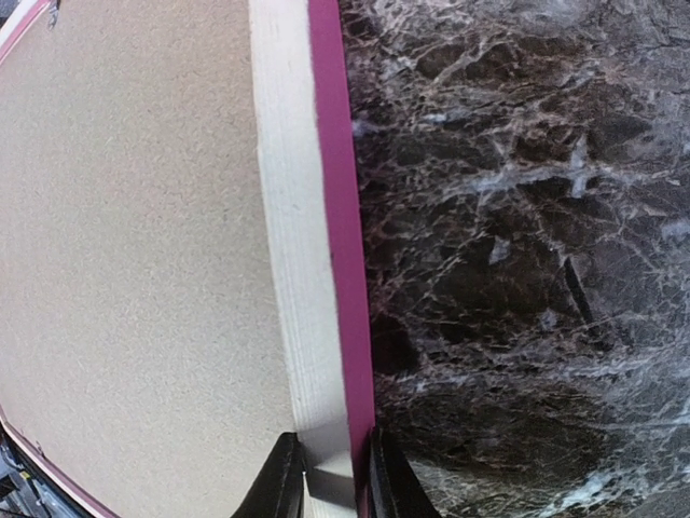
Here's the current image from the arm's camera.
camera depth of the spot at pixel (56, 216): 13.5 centimeters
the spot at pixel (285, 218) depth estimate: 7.9 centimeters
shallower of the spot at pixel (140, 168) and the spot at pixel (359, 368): the spot at pixel (359, 368)
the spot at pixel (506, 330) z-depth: 8.0 centimeters
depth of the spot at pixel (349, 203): 8.4 centimeters
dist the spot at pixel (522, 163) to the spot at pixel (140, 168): 11.1 centimeters
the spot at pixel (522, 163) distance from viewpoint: 7.1 centimeters
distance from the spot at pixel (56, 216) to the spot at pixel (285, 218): 13.0 centimeters
